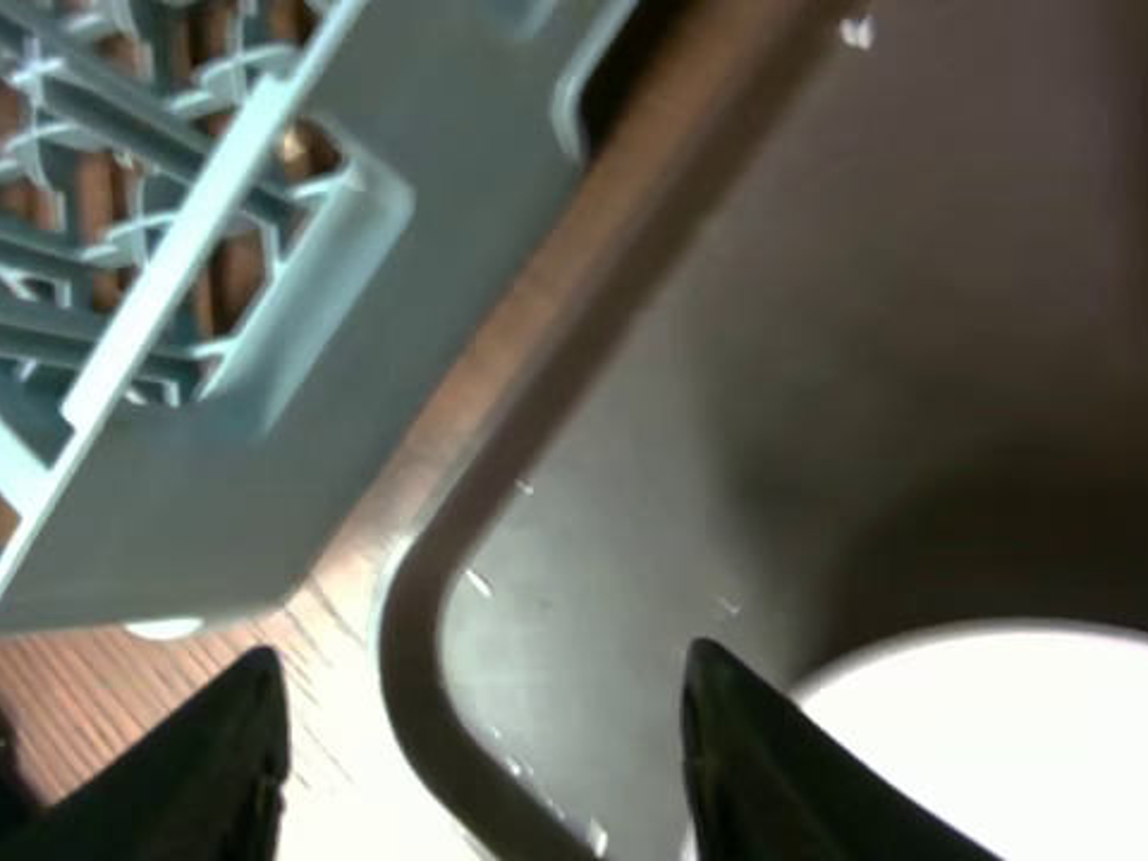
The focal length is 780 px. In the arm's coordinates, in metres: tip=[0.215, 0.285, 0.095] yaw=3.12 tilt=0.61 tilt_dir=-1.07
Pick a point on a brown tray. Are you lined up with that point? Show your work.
Brown tray: at (866, 429)
Going straight down, the gripper lands at: (605, 604)
Error right in the picture ≈ 0.060 m
Error up in the picture ≈ 0.042 m
Picture right, in the arm's axes = (cos(yaw), sin(yaw)) = (cos(3.12), sin(3.12)) = (-1.000, 0.022)
Picture up, in the arm's axes = (-sin(yaw), cos(yaw)) = (-0.022, -1.000)
Move = error right × picture right + error up × picture up = 0.060 × (-1.000, 0.022) + 0.042 × (-0.022, -1.000) = (-0.061, -0.041) m
Goal = tip + move = (0.215, 0.285) + (-0.061, -0.041) = (0.154, 0.244) m
Distance to move = √((-0.061)² + (-0.041)²) = 0.073 m
Lined up (within 0.02 m)? 0.073 ≥ 0.02, so no
